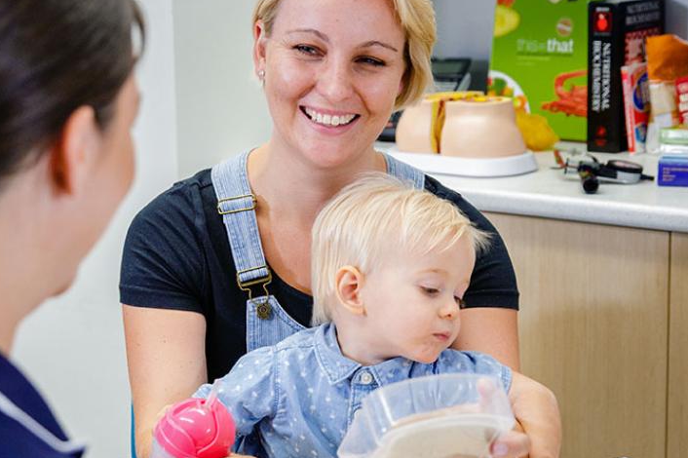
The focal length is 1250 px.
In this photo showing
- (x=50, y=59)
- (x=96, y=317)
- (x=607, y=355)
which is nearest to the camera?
(x=50, y=59)

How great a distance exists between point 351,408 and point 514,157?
1.18 meters

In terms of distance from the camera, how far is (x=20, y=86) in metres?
0.76

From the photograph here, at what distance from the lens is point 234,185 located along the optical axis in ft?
5.73

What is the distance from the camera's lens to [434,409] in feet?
3.74

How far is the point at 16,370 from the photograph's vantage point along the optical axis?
80 centimetres

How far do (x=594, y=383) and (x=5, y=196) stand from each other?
1.80 meters

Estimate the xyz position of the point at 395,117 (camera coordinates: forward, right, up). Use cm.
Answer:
(298, 12, 27)

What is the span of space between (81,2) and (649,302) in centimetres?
171

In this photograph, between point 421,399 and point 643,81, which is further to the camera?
point 643,81

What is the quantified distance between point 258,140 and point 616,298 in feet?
2.99

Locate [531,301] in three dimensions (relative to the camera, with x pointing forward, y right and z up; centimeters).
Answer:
(247, 37, -14)

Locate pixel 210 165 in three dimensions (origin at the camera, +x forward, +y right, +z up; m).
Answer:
(2.73, -0.29, 0.14)

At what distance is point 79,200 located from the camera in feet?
2.68

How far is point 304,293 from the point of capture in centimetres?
170

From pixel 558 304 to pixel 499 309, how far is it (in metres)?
0.71

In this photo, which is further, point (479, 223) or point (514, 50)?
point (514, 50)

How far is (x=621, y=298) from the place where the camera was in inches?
92.1

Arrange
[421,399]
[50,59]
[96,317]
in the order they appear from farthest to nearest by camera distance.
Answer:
1. [96,317]
2. [421,399]
3. [50,59]

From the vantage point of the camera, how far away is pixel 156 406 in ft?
5.27

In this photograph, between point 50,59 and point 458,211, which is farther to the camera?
point 458,211

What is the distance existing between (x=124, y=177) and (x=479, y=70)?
2387mm

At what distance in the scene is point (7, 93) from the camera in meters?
0.75
